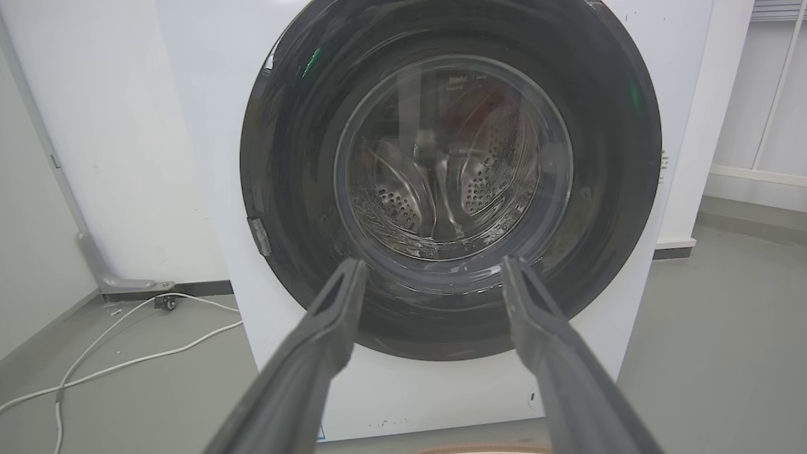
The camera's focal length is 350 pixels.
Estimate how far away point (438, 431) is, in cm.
65.7
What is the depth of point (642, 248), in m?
0.52
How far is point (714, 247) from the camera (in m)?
1.34
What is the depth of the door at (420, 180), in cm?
41.1
